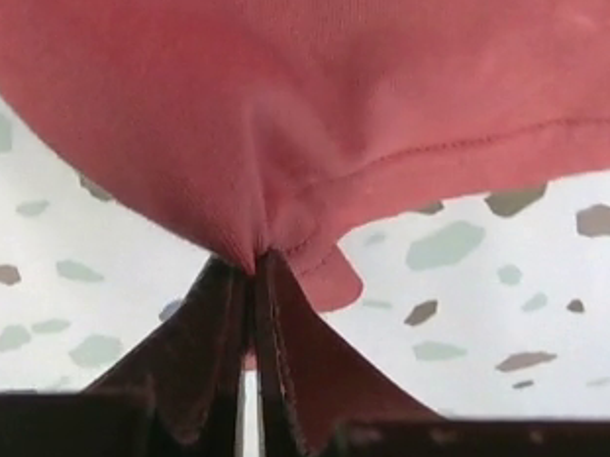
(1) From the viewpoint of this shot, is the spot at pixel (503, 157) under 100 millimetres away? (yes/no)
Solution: no
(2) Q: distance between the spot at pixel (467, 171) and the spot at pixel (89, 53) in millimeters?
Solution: They're about 93 millimetres apart.
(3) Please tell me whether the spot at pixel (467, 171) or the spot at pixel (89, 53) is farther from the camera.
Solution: the spot at pixel (467, 171)
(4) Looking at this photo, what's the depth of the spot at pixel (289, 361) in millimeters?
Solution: Estimated at 89 millimetres.
